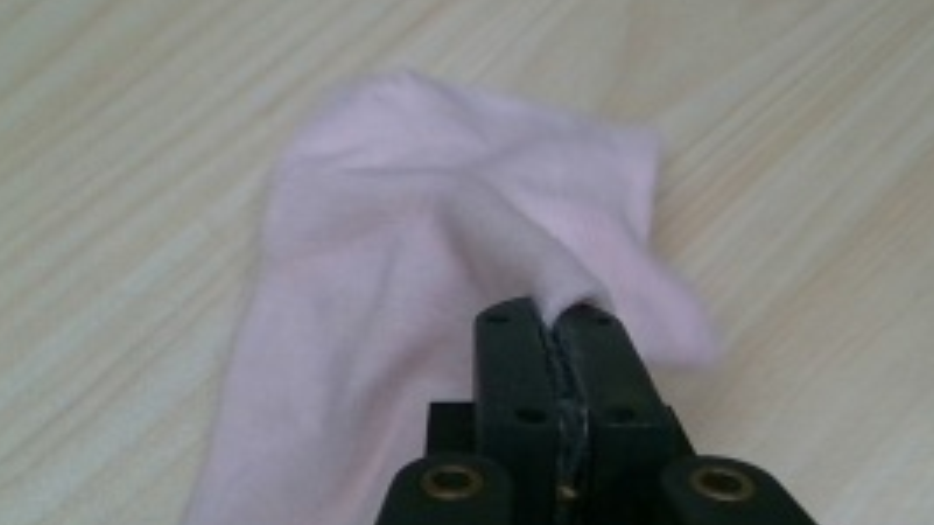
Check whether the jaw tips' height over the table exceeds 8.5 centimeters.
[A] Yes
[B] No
[B] No
